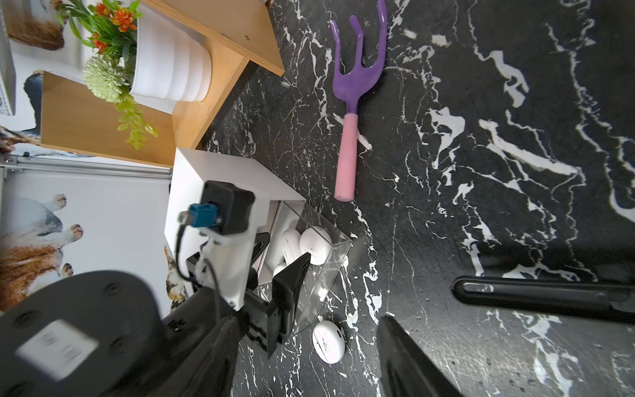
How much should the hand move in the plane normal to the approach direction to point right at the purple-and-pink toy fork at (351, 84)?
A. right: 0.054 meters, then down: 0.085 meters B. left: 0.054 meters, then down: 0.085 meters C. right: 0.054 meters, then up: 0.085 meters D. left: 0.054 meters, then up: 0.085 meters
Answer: C. right: 0.054 meters, then up: 0.085 meters
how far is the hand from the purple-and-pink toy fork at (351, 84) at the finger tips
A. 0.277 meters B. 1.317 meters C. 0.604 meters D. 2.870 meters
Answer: A. 0.277 meters
